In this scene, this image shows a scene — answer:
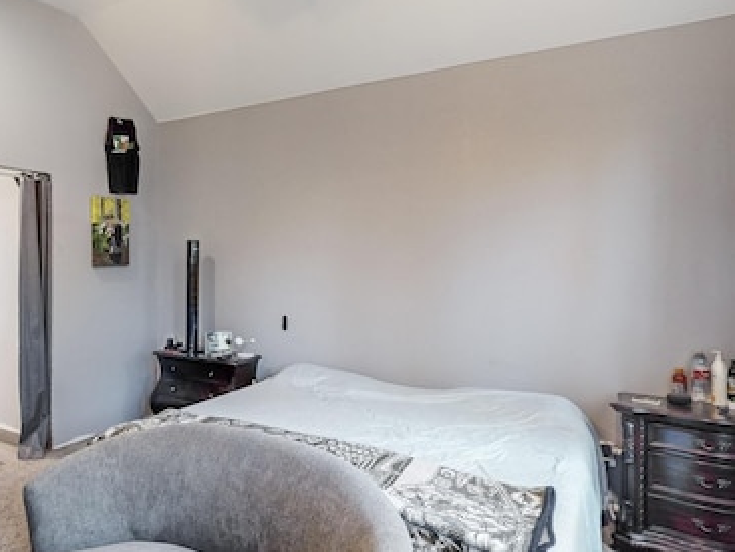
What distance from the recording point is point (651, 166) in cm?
320

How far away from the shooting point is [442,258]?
3.65m

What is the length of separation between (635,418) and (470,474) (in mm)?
1132

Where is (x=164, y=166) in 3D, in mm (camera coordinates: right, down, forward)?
(-1841, -990, 4579)

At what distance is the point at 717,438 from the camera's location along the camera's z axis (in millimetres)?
2738

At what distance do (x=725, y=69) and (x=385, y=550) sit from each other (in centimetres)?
310

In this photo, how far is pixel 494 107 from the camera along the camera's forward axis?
3516 mm

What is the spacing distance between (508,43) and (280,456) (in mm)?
2859

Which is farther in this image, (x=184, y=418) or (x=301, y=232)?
(x=301, y=232)

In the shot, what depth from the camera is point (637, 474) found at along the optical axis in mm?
2833

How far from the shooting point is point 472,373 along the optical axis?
3.60 meters

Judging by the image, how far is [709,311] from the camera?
3.13 metres

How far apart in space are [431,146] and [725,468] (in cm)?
233

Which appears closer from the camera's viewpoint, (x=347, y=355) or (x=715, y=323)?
(x=715, y=323)

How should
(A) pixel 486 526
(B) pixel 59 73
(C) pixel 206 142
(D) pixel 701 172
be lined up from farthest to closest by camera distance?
1. (C) pixel 206 142
2. (B) pixel 59 73
3. (D) pixel 701 172
4. (A) pixel 486 526

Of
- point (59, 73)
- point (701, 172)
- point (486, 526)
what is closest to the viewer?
point (486, 526)

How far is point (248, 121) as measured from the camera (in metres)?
4.26

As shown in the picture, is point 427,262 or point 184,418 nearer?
point 184,418

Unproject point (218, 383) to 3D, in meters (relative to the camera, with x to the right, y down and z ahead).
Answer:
(-1.14, 0.81, 3.93)

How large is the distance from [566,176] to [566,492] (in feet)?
6.35

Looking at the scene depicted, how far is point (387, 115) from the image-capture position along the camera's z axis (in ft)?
12.5

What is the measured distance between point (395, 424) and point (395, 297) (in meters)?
1.18

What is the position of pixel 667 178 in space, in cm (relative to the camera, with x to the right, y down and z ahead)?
(161, -54, 317)
